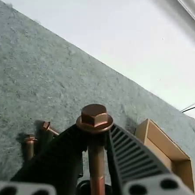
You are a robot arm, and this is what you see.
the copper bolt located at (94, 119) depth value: 12 centimeters
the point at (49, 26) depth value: 48 centimeters
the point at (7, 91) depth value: 30 centimeters
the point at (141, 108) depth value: 57 centimeters
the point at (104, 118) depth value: 12 centimeters
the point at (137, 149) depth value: 10 centimeters
